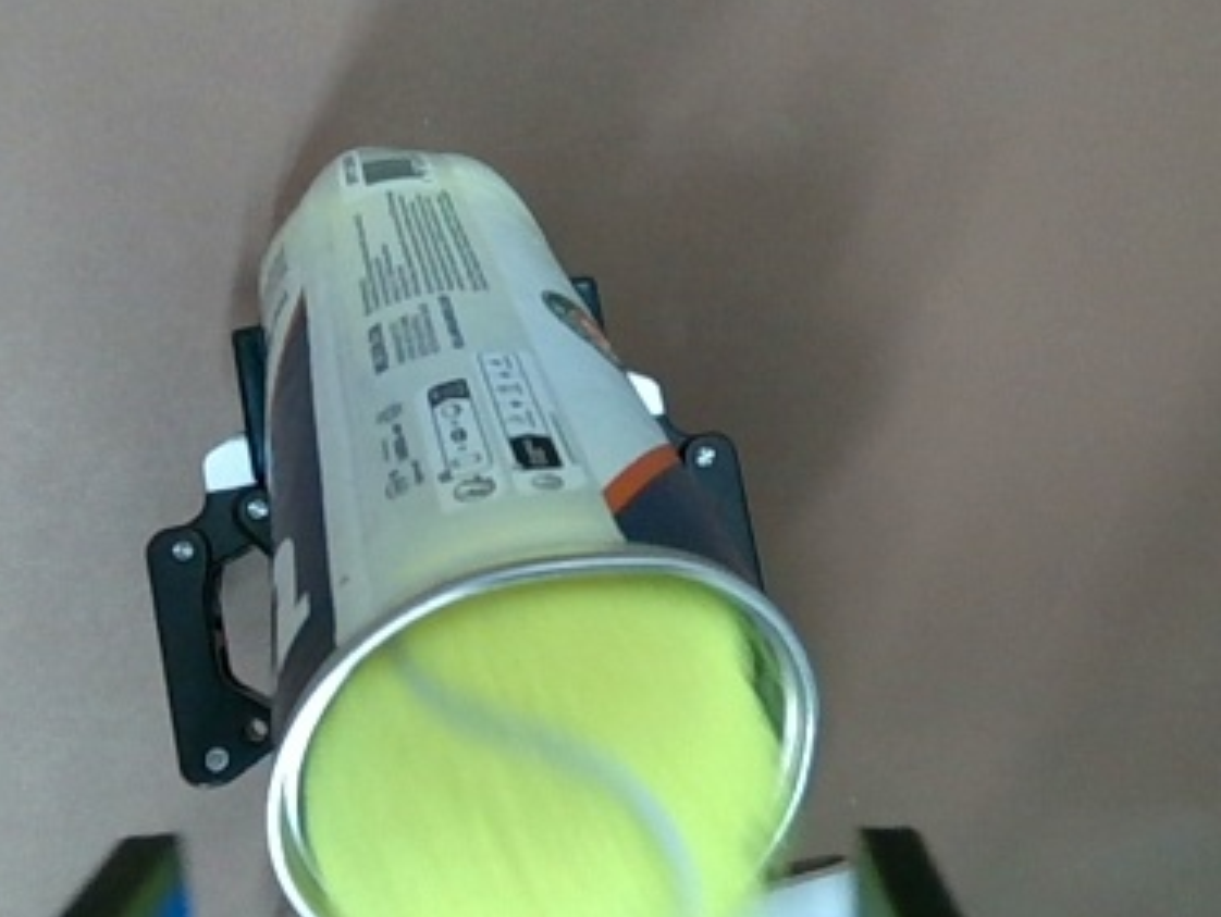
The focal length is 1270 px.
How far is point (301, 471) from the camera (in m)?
0.195
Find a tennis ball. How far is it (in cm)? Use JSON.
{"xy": [543, 807], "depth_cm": 15.4}
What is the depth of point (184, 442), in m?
0.359
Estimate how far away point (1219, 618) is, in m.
0.490
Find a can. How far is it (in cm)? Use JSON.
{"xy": [461, 445], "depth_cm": 17.7}
